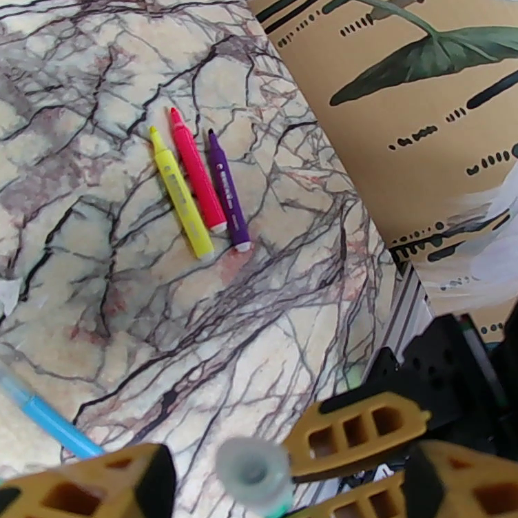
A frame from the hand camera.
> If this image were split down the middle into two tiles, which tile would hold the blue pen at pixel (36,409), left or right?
Left.
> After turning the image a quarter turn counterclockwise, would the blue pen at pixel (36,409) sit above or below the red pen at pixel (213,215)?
Below.
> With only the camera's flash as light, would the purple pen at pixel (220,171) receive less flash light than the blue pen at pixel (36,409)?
Yes.
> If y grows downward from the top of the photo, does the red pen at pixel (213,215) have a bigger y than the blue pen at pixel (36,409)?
No.
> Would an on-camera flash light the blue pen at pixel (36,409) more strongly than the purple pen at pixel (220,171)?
Yes.
